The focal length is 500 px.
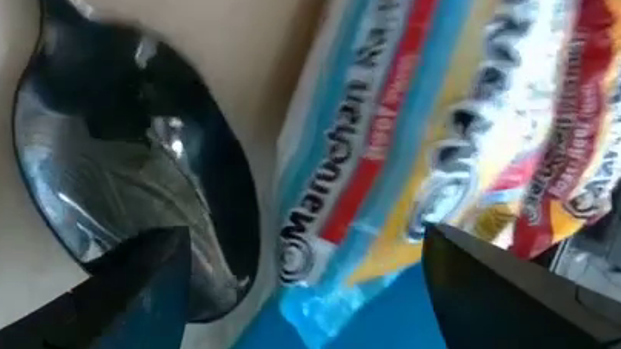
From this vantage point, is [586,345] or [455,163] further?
[455,163]

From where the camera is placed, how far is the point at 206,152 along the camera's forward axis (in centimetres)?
11.2

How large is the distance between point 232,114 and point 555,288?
0.298ft

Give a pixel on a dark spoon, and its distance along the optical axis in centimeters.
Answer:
(136,186), 10.4 centimeters

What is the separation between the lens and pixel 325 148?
0.119m

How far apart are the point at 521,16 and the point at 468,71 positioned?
1.6 centimetres

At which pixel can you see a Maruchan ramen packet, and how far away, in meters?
(398, 157), 0.115 meters

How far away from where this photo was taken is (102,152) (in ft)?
0.328

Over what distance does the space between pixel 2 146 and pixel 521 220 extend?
0.218 metres

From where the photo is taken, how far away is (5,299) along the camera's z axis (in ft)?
0.375

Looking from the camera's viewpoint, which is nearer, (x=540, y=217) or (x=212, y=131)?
(x=212, y=131)

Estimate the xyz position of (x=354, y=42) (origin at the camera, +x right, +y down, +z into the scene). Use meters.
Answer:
(0.010, -0.030, 0.116)

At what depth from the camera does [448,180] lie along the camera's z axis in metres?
0.116

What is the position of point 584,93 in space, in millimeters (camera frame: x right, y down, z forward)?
(112, -33, 213)

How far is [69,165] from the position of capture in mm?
98

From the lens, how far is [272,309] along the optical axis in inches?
6.16

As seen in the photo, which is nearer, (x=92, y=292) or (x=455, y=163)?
(x=92, y=292)

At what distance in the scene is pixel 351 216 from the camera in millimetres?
118
